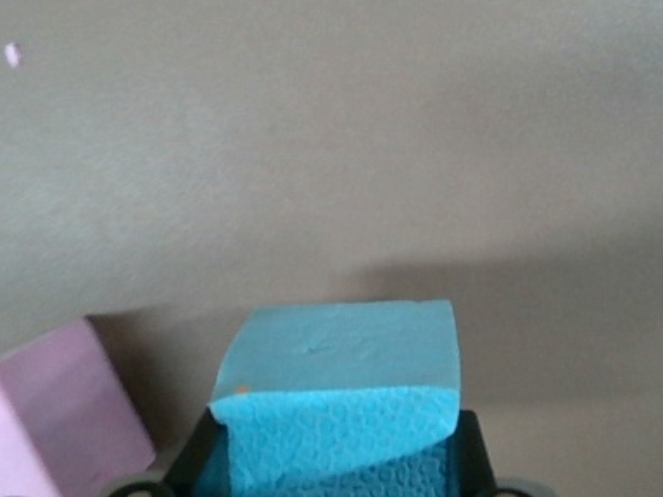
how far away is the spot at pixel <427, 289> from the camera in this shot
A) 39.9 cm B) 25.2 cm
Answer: B) 25.2 cm
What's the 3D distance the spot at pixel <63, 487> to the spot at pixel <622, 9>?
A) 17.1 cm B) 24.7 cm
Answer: B) 24.7 cm
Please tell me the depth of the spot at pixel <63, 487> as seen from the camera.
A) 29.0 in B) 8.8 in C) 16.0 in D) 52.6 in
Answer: B) 8.8 in
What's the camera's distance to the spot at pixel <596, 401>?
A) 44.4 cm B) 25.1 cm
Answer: B) 25.1 cm
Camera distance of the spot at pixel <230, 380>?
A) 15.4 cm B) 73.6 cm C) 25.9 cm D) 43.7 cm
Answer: A) 15.4 cm
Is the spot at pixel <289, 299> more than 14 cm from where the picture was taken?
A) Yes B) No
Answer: A) Yes
